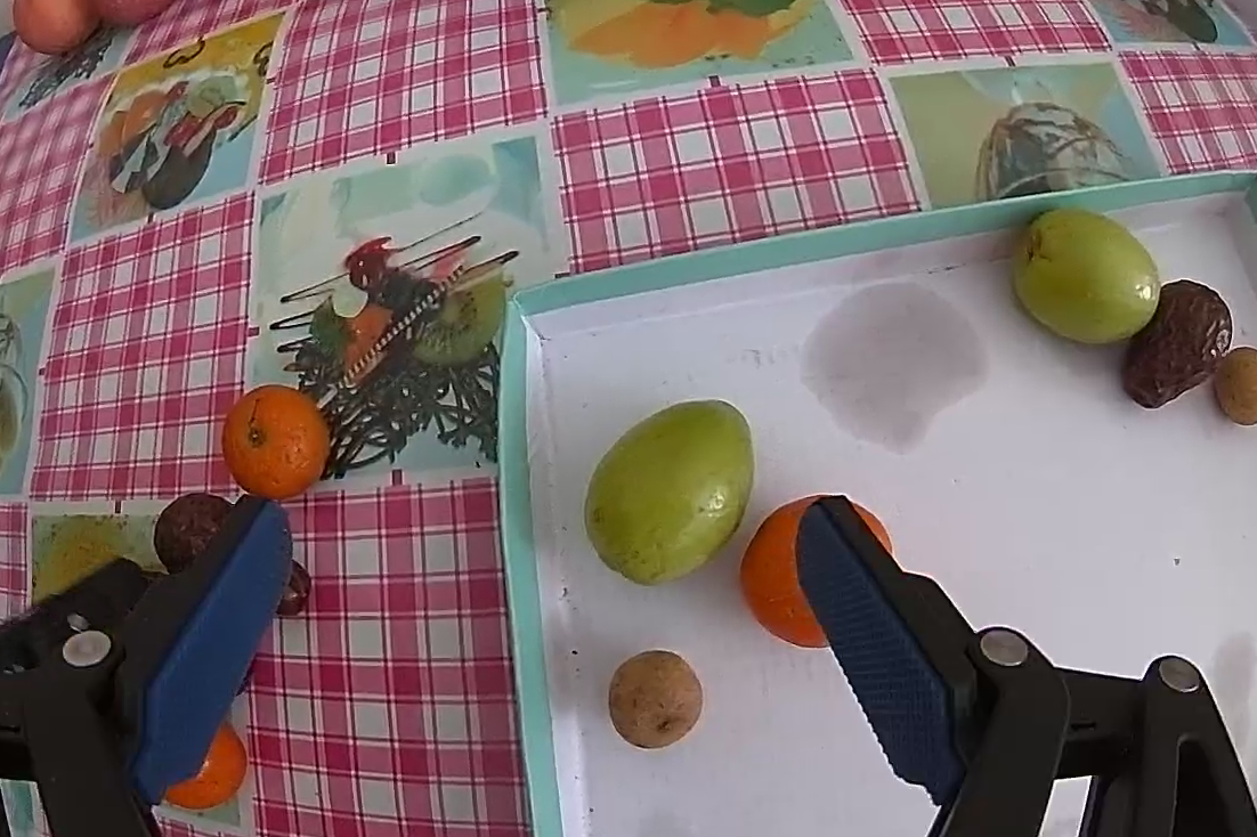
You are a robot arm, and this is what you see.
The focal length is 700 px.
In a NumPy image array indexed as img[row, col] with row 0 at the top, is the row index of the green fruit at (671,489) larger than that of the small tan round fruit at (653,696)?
no
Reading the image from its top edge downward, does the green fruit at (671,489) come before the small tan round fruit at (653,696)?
yes
